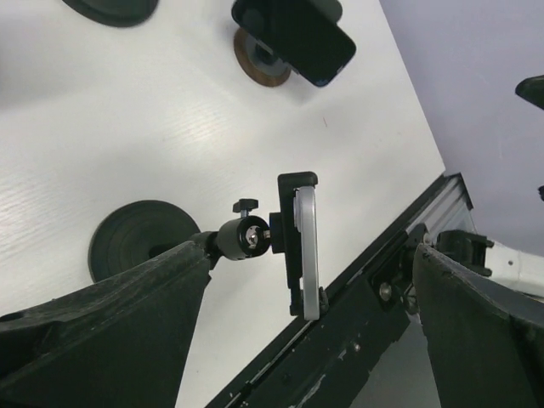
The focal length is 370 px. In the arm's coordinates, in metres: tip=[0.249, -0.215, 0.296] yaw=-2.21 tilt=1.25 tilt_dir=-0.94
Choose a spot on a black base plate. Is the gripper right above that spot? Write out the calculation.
Black base plate: at (148, 227)
Spot straight below the gripper: (123, 276)
Offset right in the image: about 0.016 m
Offset up in the image: about 0.051 m
Image right, in the arm's axes = (cos(yaw), sin(yaw)) = (cos(-2.21), sin(-2.21)) = (-0.597, -0.803)
Image up, in the arm's axes = (-sin(yaw), cos(yaw)) = (0.803, -0.597)
Move = offset right * image right + offset up * image up = 0.016 * (-0.597, -0.803) + 0.051 * (0.803, -0.597) = (0.031, -0.043) m
New position = tip + move = (0.249, -0.215) + (0.031, -0.043) = (0.280, -0.258) m
Length of the move = sqrt(0.031^2 + (-0.043)^2) = 0.053 m
Lined up (within 0.02 m)? 0.053 >= 0.02, so no
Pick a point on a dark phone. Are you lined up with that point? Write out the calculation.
Dark phone: at (288, 25)
Spot straight below the gripper: (123, 276)
Offset right in the image: about 0.120 m
Offset up in the image: about 0.296 m
Image right, in the arm's axes = (cos(yaw), sin(yaw)) = (cos(-2.21), sin(-2.21)) = (-0.597, -0.803)
Image up, in the arm's axes = (-sin(yaw), cos(yaw)) = (0.803, -0.597)
Move = offset right * image right + offset up * image up = 0.120 * (-0.597, -0.803) + 0.296 * (0.803, -0.597) = (0.166, -0.273) m
New position = tip + move = (0.249, -0.215) + (0.166, -0.273) = (0.415, -0.488) m
Length of the move = sqrt(0.166^2 + (-0.273)^2) = 0.320 m
Lined up (within 0.02 m)? 0.320 >= 0.02, so no
